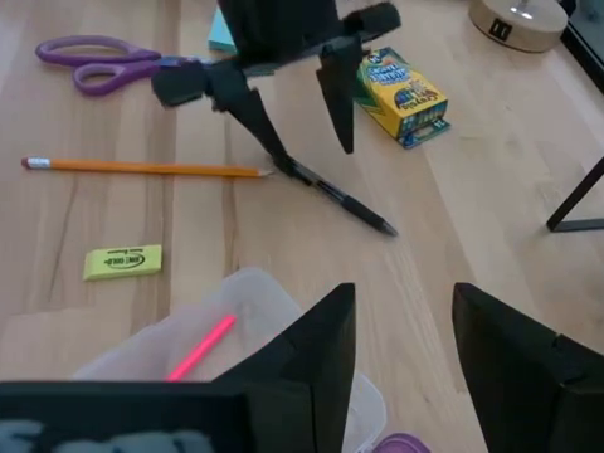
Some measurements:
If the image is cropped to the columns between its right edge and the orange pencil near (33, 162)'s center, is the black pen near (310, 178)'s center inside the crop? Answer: yes
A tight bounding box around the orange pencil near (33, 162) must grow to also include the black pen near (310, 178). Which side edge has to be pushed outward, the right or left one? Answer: right
